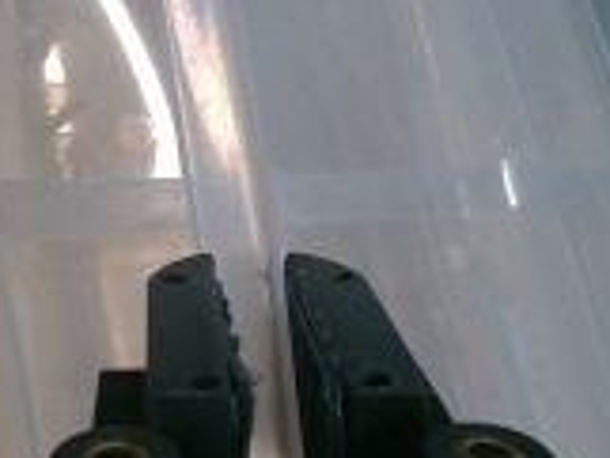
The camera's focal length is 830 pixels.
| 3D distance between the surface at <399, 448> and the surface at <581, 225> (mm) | 166 |
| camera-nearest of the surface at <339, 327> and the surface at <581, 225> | surface at <339, 327> |
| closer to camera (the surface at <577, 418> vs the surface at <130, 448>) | surface at <130, 448> |
